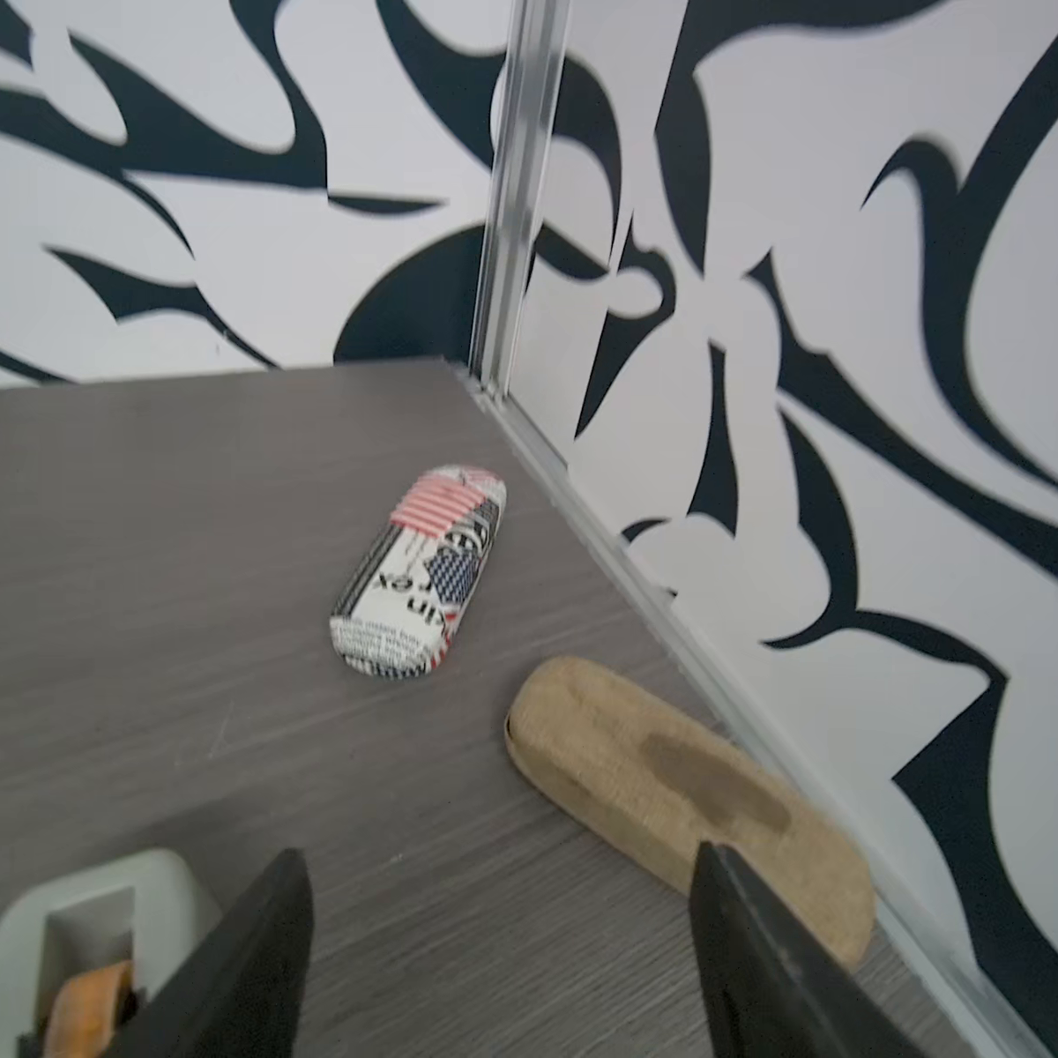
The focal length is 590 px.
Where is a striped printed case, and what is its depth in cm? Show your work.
Location: (424, 571)
Edges: (372, 545), (472, 595)
Size in the image = sqrt((472 - 372)**2 + (595 - 545)**2) = 112 px
Physical size ~ 6.0 cm
Distance = focal length * physical size / size in the image = 590 * 6.0 / 112 = 31.6 cm
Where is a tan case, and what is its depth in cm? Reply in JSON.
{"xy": [616, 760], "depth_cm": 25.5}
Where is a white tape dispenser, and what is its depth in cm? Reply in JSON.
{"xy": [65, 942], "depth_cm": 17.0}
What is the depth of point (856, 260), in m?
0.280
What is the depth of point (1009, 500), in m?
0.244
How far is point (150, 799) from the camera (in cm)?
24.3
